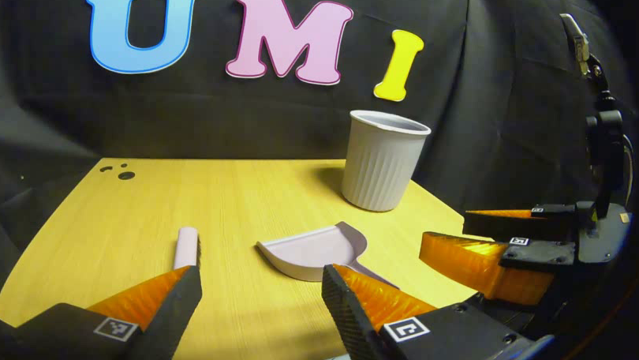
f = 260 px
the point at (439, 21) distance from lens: 697mm.
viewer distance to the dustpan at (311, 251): 466mm.
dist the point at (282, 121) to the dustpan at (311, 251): 475mm.
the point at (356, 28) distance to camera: 638mm.
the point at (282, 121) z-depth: 760mm.
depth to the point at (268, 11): 528mm.
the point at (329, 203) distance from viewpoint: 648mm.
